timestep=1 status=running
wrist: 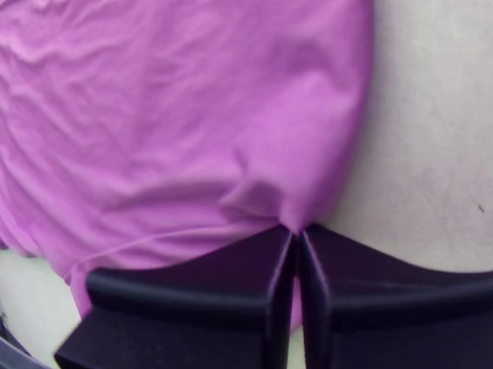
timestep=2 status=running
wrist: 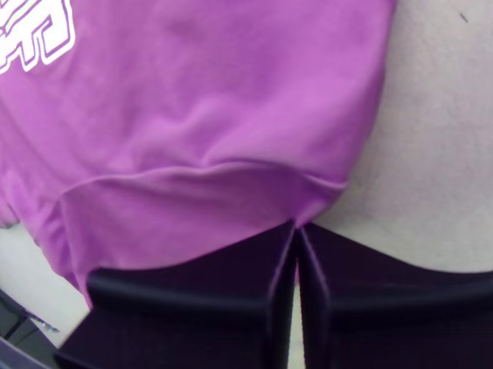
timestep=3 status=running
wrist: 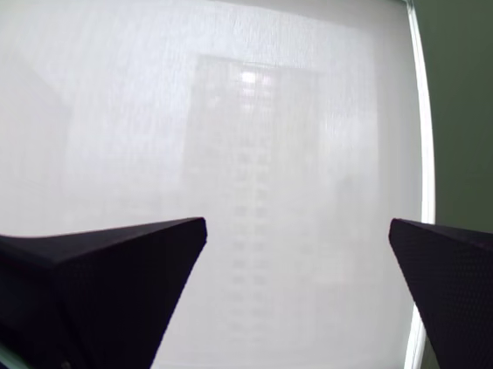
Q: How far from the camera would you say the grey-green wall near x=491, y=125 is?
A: Maybe 68.2 cm.
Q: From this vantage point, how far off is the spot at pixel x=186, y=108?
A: The spot at pixel x=186, y=108 sits about 56.2 cm away.
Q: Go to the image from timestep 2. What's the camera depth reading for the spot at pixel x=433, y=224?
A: About 9.9 cm.
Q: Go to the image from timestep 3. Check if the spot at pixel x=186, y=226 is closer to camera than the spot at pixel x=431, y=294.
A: no
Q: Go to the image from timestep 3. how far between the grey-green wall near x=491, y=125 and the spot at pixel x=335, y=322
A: 74.5 cm or so.
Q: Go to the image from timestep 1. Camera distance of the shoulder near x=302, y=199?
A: About 10.2 cm from the camera.
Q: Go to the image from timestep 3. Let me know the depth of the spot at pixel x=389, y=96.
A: Around 63.1 cm.
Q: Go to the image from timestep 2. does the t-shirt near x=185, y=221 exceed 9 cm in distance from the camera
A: yes
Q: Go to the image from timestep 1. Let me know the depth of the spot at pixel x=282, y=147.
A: Approximately 10.5 cm.
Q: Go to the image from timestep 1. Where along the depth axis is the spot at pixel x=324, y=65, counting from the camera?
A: 9.8 cm from the camera.
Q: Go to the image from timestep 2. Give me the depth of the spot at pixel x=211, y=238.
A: I'd estimate 12.3 cm.
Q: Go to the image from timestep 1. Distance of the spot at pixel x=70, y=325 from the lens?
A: Roughly 22.8 cm.
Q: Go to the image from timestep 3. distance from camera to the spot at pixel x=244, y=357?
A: Around 56.7 cm.
